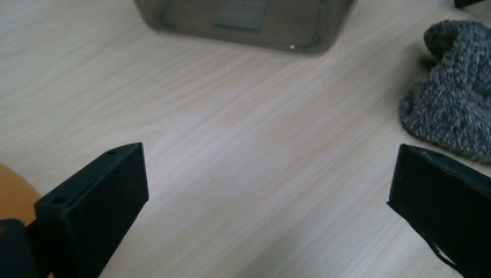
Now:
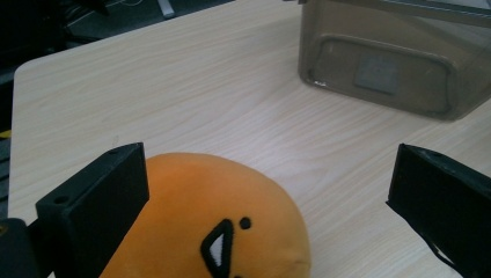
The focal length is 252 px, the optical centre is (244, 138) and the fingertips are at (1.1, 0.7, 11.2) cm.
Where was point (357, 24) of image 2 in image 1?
out of view
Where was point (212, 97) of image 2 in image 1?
[24, 59]
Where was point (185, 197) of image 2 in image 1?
out of view
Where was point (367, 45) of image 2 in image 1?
out of view
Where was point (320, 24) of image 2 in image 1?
out of view
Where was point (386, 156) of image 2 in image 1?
[238, 106]
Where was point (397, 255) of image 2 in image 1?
[236, 226]
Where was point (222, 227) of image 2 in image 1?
out of view
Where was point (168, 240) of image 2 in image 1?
out of view
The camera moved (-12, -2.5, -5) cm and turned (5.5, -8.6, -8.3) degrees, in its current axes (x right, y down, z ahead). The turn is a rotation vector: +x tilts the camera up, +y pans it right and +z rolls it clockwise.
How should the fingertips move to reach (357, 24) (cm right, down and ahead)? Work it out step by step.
Same point in image 1: out of view, so can't triangulate
Depth: about 24.8 cm
Right of the camera = (x - centre x) * depth / focal length = (357 - 244) * 24.8 / 252 = 11.1 cm
Down from the camera = (y - centre y) * depth / focal length = (24 - 138) * 24.8 / 252 = -11.2 cm
From the fingertips = (right, down, depth) - fingertips = (11.1, -11.2, 24.8) - (1.1, 0.7, 11.2) = (10.0, -11.9, 13.6) cm
Is that point where the fingertips would close? no
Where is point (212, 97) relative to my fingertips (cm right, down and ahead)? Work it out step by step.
Same point in image 1: (24, 59)
Lens distortion: small
Corrected for the turn = (24, 59) rotated by (-5.5, 8.6, 8.3) degrees = (98, 67)
Parallax in x = 98 - 212 = -114 px
Pixels from centre = 98 - 244 = -146 px
Depth = (focal length * move right - pixels from centre * move ahead) / parallax = (252 * (-12) - (-146) * (-5)) / (-114) = (-3024 - 730) / (-114) = -3754 / (-114) = 32.9 cm
Right of the camera = (x - centre x) * depth / focal length = (212 - 244) * 32.9 / 252 = -4.2 cm
Down from the camera = (y - centre y) * depth / focal length = (97 - 138) * 32.9 / 252 = -5.4 cm
From the fingertips = (right, down, depth) - fingertips = (-4.2, -5.4, 32.9) - (1.1, 0.7, 11.2) = (-5.3, -6.1, 21.7) cm
Is that point where the fingertips would close? no
